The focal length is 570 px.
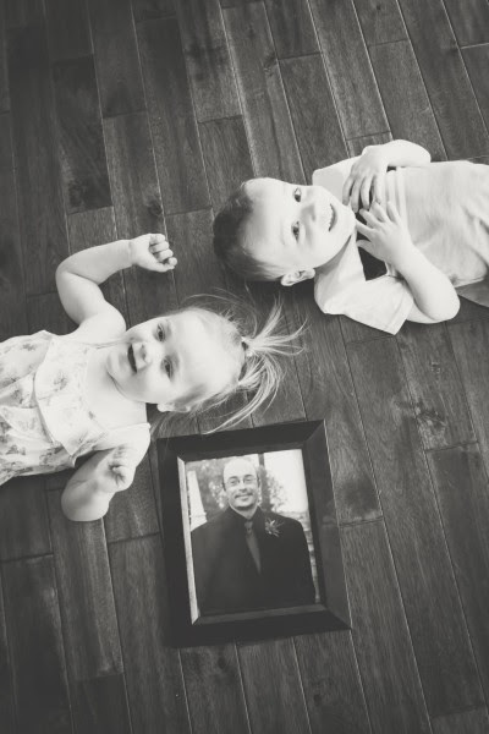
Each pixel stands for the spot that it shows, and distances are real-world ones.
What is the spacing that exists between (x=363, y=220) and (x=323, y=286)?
0.56 ft

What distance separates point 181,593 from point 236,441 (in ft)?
0.99

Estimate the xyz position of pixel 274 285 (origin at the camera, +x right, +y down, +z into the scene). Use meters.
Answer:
(0.06, -0.18, 1.22)

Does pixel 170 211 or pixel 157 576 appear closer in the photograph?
pixel 157 576

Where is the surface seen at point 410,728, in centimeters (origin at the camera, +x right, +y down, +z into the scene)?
(29, 64, 101)

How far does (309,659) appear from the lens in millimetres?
1040

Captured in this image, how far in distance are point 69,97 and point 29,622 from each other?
116 cm

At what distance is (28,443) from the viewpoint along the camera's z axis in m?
1.02

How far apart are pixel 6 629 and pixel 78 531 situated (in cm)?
21

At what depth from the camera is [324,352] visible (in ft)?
3.91

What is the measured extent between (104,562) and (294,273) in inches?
26.4

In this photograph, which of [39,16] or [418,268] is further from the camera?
[39,16]

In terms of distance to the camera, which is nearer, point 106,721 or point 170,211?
point 106,721

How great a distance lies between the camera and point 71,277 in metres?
1.17

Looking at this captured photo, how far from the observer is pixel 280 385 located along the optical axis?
117 centimetres

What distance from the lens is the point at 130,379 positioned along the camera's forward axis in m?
1.02

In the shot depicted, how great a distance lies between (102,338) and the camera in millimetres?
1129

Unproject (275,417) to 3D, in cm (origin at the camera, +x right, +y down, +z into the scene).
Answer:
(6, 10, 115)

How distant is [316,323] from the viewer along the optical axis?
1205 mm

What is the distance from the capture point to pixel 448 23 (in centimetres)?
138

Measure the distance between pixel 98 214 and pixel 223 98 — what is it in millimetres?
408
